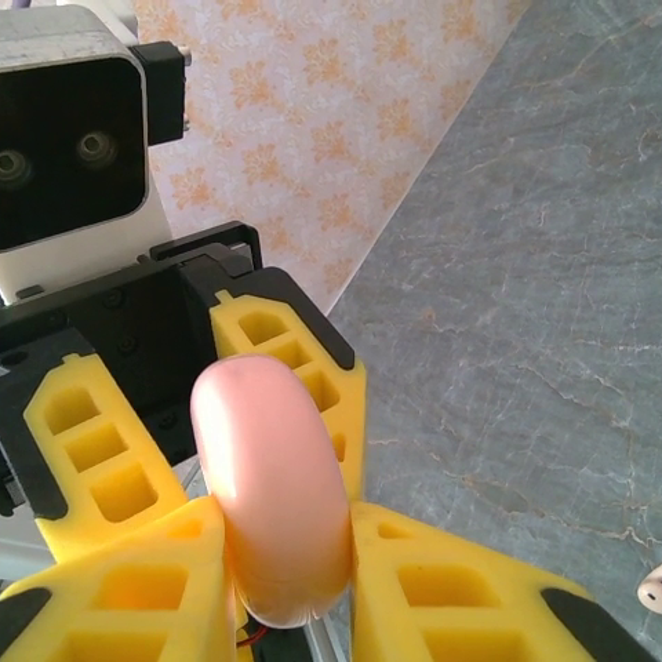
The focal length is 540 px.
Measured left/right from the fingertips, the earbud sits 7.6 inches right.
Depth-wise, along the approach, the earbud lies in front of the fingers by 4.9 inches.
